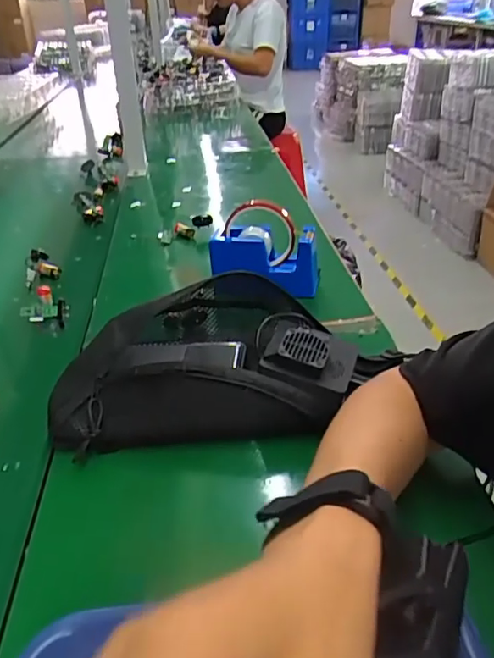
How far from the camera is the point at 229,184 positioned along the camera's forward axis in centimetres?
108.2

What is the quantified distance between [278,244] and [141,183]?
1.963 ft

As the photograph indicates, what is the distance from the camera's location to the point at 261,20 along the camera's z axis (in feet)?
8.137

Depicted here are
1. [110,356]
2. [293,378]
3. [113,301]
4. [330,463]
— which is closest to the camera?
[330,463]

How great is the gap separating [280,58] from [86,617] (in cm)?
255.3

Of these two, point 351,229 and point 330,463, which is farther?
point 351,229

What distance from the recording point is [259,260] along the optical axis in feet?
2.272

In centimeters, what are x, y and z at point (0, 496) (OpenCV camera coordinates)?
(-23.5, 16.0, 52.7)

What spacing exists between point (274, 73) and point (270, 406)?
8.062ft

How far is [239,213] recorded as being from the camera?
660 millimetres

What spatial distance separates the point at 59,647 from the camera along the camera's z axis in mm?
312

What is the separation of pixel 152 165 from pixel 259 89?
4.882 ft

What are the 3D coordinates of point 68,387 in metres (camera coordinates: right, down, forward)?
(-0.161, 0.053, 0.495)

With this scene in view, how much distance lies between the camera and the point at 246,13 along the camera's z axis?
2460mm

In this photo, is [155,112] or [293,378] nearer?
[293,378]

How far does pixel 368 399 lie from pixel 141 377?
0.213 meters

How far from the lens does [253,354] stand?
513 millimetres

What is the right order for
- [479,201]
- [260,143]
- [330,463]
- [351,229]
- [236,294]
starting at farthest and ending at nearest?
[351,229], [479,201], [260,143], [236,294], [330,463]

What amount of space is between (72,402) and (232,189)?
2.284ft

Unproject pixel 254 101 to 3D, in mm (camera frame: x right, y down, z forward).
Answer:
(36, -1067, 2539)

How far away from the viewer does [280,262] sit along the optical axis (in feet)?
2.295

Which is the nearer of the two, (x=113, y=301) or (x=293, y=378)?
(x=293, y=378)

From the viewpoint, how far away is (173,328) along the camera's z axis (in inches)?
25.16
